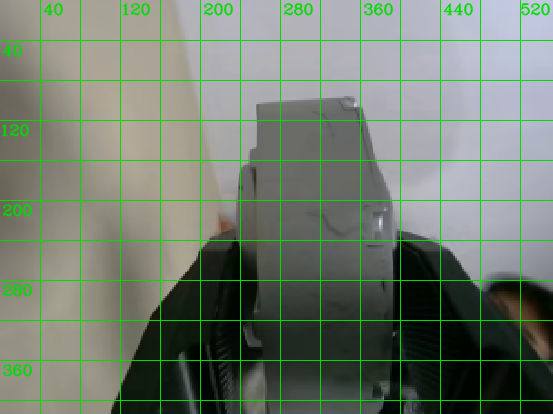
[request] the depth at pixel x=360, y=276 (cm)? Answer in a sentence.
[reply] Pixel x=360, y=276 is at a depth of 7.2 cm.
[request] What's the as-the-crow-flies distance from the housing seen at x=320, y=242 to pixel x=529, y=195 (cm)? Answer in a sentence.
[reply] A straight line from the housing seen at x=320, y=242 to pixel x=529, y=195 would be 97.1 cm long.
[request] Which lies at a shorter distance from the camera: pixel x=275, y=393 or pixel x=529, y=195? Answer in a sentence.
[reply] Between pixel x=529, y=195 and pixel x=275, y=393, the nearer to the camera turns out to be pixel x=275, y=393.
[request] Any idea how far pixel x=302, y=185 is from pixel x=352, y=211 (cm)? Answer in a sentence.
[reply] From pixel x=302, y=185 to pixel x=352, y=211 it is 1.4 cm.
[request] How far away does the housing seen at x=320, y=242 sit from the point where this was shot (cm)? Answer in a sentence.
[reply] The distance between the lens and the housing seen at x=320, y=242 is 7.4 cm.
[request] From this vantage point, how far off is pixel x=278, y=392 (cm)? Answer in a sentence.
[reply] Seen from the camera, pixel x=278, y=392 lies at a depth of 8.1 cm.
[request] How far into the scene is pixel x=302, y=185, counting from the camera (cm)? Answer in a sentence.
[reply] The camera depth at pixel x=302, y=185 is 8.2 cm.
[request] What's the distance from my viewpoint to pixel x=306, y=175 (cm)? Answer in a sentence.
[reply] As far as I can tell, pixel x=306, y=175 is 8.4 cm from the camera.
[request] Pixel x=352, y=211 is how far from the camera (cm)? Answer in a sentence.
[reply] From the viewpoint of this photo, pixel x=352, y=211 is 7.7 cm away.
